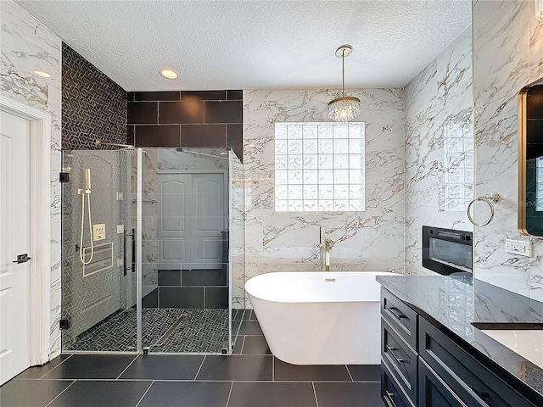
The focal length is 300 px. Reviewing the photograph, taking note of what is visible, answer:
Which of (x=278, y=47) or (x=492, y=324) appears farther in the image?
(x=278, y=47)

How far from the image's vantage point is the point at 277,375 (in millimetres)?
2271

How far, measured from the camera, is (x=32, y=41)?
227 centimetres

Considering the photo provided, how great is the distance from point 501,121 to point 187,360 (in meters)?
2.79

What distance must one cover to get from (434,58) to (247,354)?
3.26 m

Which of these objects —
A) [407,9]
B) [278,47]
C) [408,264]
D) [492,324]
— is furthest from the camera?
[408,264]

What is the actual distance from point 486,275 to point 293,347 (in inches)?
57.4

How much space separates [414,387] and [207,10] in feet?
8.79

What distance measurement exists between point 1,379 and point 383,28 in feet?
12.8

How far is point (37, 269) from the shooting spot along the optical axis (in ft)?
7.77

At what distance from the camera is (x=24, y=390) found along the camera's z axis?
81.7 inches

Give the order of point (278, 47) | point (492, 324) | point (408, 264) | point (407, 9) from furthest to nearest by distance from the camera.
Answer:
point (408, 264)
point (278, 47)
point (407, 9)
point (492, 324)

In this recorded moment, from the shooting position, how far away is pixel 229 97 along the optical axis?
12.0ft

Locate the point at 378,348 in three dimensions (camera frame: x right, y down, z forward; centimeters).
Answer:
(86, 116, 237)

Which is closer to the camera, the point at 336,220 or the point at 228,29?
the point at 228,29

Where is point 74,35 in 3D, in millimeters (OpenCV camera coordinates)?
(-1655, -1413, 2480)

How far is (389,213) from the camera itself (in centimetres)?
359

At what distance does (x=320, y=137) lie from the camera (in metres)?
3.69

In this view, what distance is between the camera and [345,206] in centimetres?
367

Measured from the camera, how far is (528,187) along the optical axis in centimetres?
143

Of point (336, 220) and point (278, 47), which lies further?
point (336, 220)

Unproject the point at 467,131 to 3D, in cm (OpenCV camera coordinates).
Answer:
(162, -59, 245)

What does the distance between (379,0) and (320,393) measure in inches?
110
